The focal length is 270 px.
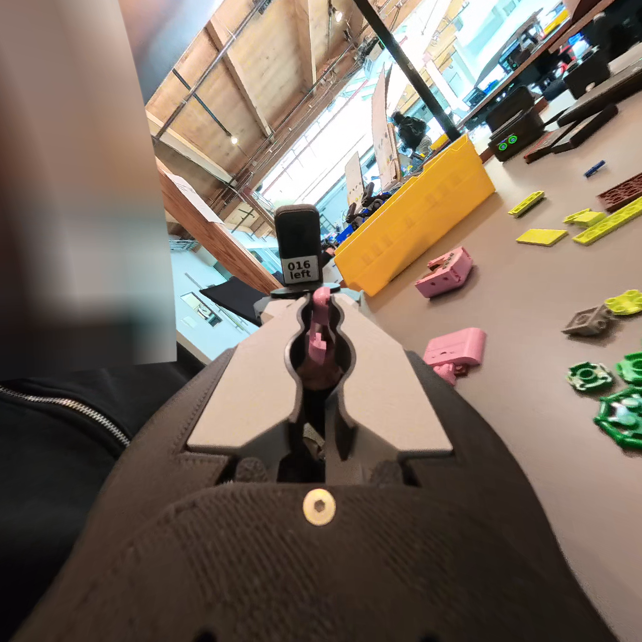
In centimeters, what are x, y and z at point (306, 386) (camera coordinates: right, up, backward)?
(-1.6, -7.2, -29.7)

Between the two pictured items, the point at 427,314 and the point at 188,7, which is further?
the point at 188,7

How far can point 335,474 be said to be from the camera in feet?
0.687

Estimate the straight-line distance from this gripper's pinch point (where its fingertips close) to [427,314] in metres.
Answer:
0.186

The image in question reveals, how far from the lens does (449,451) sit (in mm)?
64

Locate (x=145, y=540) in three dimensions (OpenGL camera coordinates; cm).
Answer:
(-3.0, -3.7, -4.5)

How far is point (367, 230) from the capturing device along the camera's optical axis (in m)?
0.454

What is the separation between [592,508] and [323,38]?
6.376 meters

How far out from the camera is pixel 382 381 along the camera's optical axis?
8.2 cm

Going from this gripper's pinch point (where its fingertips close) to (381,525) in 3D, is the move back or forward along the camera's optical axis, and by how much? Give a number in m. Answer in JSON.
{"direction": "back", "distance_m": 0.105}

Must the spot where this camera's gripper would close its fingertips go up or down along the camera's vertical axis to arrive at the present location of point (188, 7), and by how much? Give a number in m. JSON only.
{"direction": "up", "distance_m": 2.010}

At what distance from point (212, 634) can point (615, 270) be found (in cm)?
24.3

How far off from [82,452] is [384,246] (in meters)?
0.452

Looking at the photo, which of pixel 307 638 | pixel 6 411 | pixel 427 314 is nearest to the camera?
pixel 307 638

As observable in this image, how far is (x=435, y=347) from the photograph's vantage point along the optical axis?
0.221 meters

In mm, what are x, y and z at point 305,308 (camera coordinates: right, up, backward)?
(-7, 6, -120)

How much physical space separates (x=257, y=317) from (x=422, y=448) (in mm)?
174

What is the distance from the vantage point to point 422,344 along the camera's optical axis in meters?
0.259

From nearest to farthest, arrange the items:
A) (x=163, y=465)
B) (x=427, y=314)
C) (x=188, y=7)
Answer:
1. (x=163, y=465)
2. (x=427, y=314)
3. (x=188, y=7)

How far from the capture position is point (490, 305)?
22.6 centimetres

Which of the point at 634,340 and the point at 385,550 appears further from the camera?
the point at 634,340

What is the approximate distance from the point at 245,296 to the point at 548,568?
1.472 m

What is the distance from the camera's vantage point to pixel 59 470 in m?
0.172

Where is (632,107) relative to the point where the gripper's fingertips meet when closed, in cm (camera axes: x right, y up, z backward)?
(35.7, 23.0, -15.6)

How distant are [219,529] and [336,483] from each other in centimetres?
17.9

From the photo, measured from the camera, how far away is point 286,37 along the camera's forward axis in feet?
12.854
